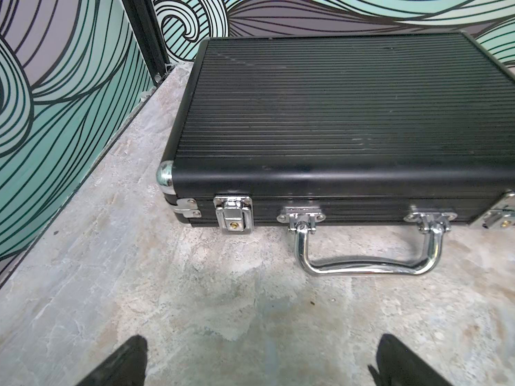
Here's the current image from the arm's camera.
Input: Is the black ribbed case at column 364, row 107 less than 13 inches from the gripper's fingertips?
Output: Yep.
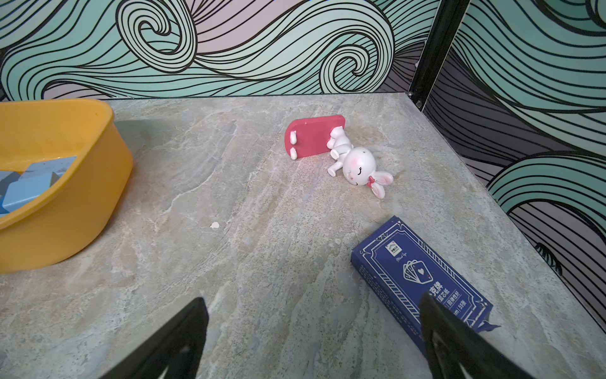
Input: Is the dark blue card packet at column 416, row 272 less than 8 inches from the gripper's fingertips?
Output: Yep.
